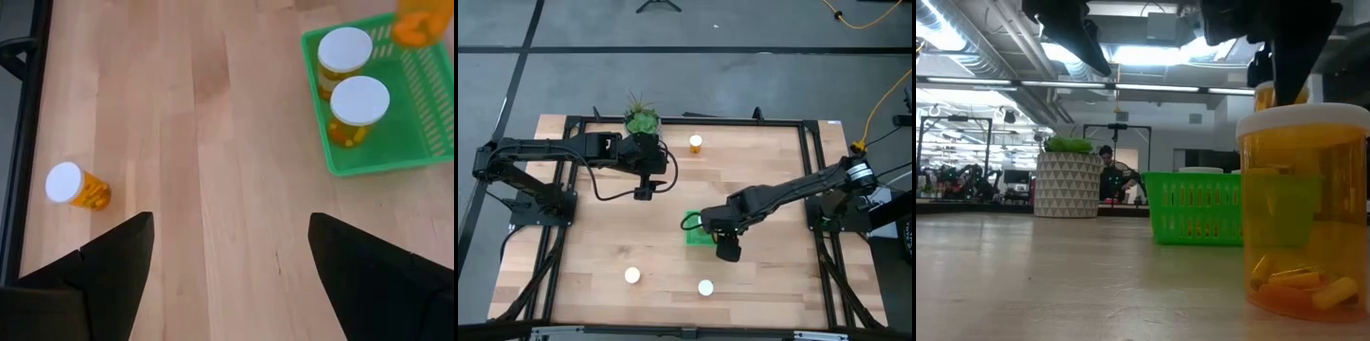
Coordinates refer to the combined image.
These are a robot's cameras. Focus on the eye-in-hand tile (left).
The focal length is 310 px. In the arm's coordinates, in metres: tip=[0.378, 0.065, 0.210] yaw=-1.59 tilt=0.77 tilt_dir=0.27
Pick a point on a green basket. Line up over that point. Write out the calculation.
Green basket: pixel (418, 142)
Going straight down, the gripper lands at: (262, 270)
Error right in the picture: about 0.163 m
Error up in the picture: about 0.117 m
Picture right, in the arm's axes = (cos(yaw), sin(yaw)) = (cos(-1.59), sin(-1.59)) = (-0.019, -1.000)
Picture up, in the arm's axes = (-sin(yaw), cos(yaw)) = (1.000, -0.019)
Move = error right * picture right + error up * picture up = 0.163 * (-0.019, -1.000) + 0.117 * (1.000, -0.019) = (0.114, -0.165) m
Goal = tip + move = (0.378, 0.065) + (0.114, -0.165) = (0.492, -0.100) m
Distance to move = sqrt(0.114^2 + (-0.165)^2) = 0.201 m
Already lined up (within 0.02 m)? 0.201 >= 0.02, so no
